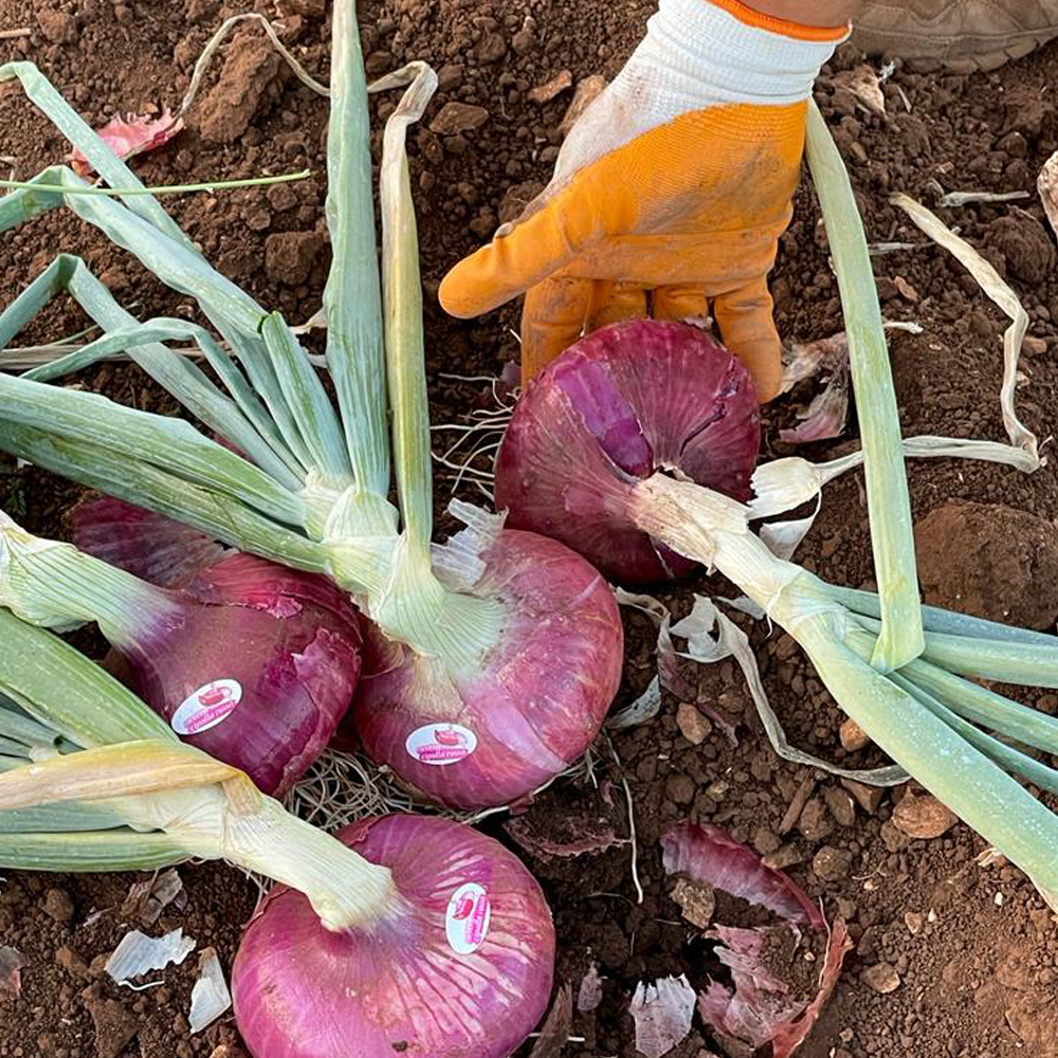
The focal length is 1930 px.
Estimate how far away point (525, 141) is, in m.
0.862
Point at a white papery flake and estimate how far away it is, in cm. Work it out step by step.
Pixel: (147, 954)
Edges: (106, 968), (194, 938)
Span in the image = sqrt((194 - 106)^2 + (968 - 938)^2) = 93 px
True span: about 3.3 cm
Depth = focal length * true span / span in the image = 1930 * 3.3 / 93 = 68.5 cm
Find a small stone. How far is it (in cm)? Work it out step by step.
Pixel: (923, 816)
Edges: (893, 809), (955, 822)
Span in the image = sqrt((955 - 893)^2 + (822 - 809)^2) = 63 px
True span: about 2.3 cm
Depth = focal length * true span / span in the image = 1930 * 2.3 / 63 = 70.5 cm
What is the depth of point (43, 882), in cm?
70.1
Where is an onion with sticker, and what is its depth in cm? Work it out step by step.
Pixel: (508, 681)
Edges: (413, 785), (588, 565)
Span in the image = sqrt((588 - 413)^2 + (785 - 565)^2) = 281 px
True span: about 10.0 cm
Depth = focal length * true span / span in the image = 1930 * 10.0 / 281 = 68.7 cm
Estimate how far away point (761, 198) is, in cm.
73.0
